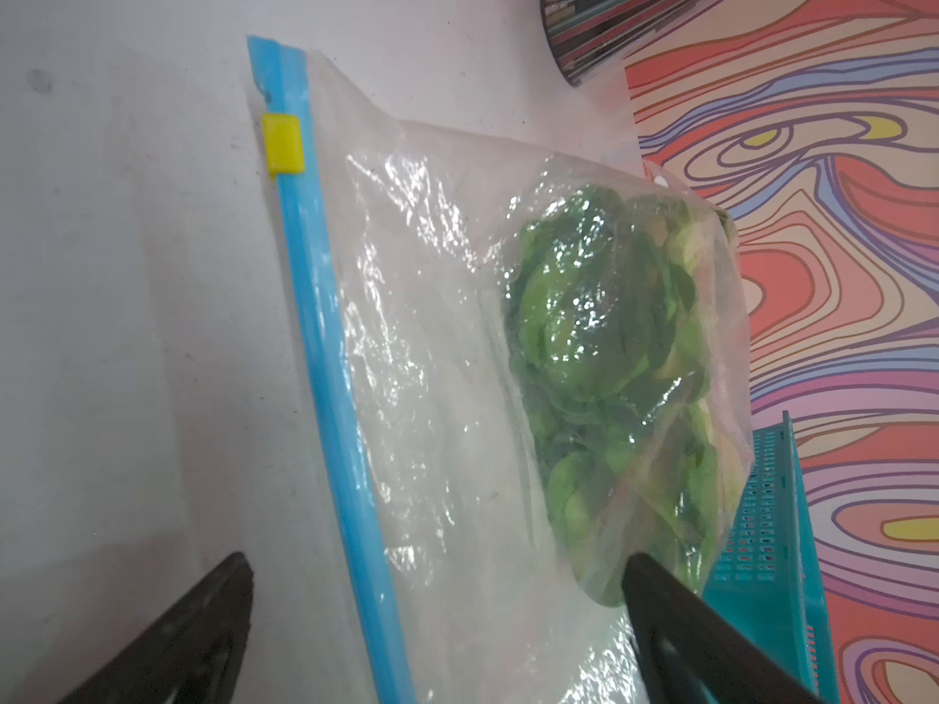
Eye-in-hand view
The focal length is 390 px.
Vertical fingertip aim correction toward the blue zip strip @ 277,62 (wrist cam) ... up
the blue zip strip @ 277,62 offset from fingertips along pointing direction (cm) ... 5.9
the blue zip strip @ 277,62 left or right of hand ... left
